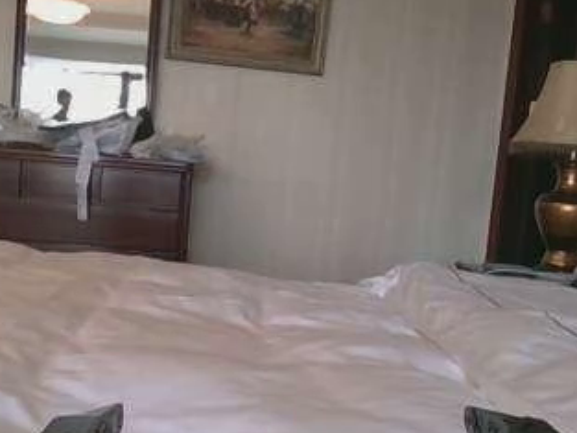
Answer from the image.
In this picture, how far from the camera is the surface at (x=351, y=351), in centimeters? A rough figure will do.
100 cm
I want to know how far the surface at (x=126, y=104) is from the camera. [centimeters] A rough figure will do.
367 cm
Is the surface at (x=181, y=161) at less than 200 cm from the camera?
nope
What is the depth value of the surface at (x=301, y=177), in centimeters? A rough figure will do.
382 cm
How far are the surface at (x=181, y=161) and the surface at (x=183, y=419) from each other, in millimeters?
2644 mm
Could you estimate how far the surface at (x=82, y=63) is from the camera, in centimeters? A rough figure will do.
364 cm
